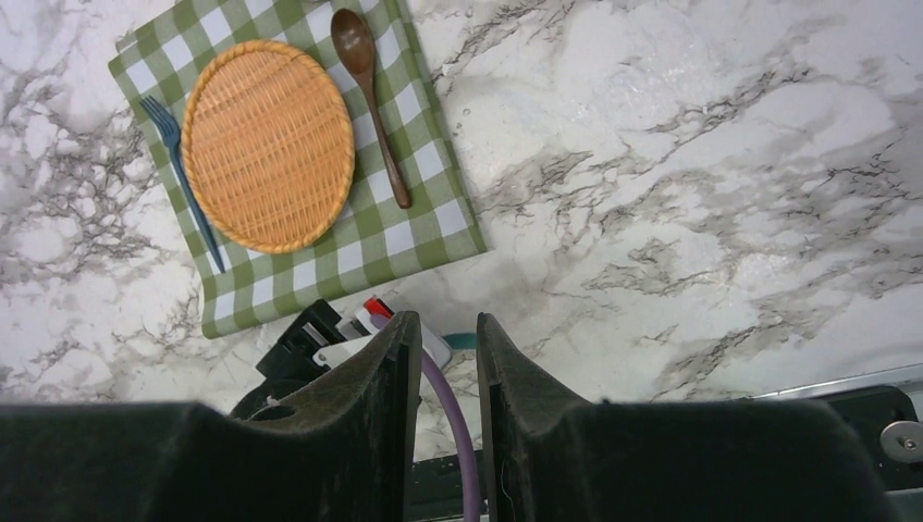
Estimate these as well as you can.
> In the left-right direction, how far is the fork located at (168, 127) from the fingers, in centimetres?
left 28.2 cm
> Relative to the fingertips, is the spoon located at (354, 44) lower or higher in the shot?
higher
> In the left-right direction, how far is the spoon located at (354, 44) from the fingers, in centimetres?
left 8.1 cm
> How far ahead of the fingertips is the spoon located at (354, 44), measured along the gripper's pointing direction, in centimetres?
approximately 29.0 cm
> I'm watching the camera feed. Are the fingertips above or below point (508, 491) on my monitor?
above
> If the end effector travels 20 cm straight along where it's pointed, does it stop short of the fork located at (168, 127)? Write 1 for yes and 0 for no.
1
